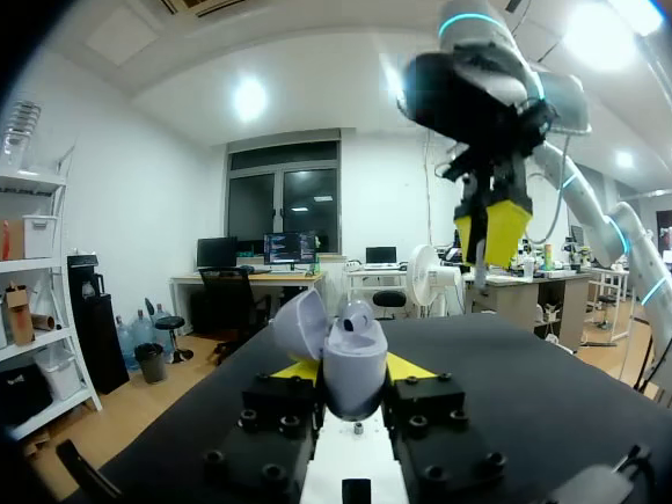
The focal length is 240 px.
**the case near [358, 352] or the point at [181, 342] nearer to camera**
Closer: the case near [358, 352]

